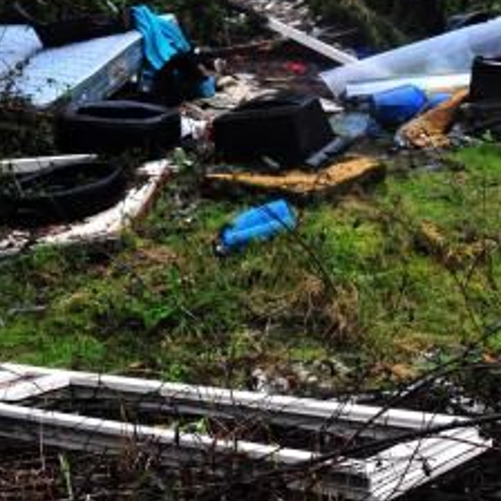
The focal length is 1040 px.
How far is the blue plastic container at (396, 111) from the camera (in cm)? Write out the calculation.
Opposite edges: (375, 121), (422, 89)
Actual span ≈ 34.3 cm
Apparent span = sqrt((422 - 375)^2 + (121 - 89)^2) = 57 px
Distance from the camera = focal length * actual span / apparent span = 1040 * 34.3 / 57 = 625.8 cm
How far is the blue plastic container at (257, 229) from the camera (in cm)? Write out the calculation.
Opposite edges: (217, 240), (297, 212)
Actual span ≈ 36.4 cm
Apparent span = sqrt((297 - 217)^2 + (240 - 212)^2) = 85 px
Distance from the camera = focal length * actual span / apparent span = 1040 * 36.4 / 85 = 445.4 cm
